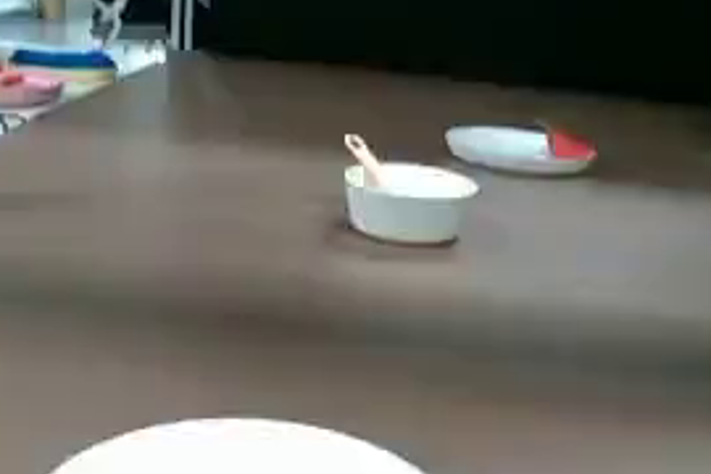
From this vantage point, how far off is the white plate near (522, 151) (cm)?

123.8

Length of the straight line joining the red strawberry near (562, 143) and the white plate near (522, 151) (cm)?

7.2

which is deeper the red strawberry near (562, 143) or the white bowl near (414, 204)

red strawberry

